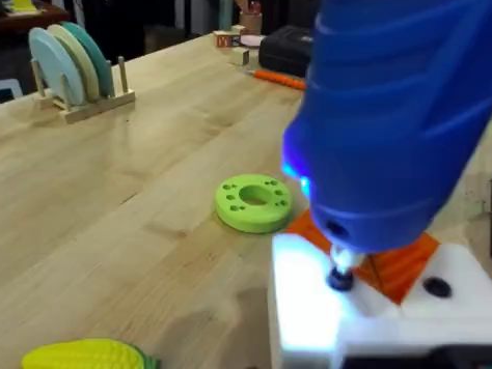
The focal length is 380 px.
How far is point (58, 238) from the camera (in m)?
0.374
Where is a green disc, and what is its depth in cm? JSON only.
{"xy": [253, 197], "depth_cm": 44.8}
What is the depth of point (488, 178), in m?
0.551
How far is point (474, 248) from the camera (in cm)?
42.9
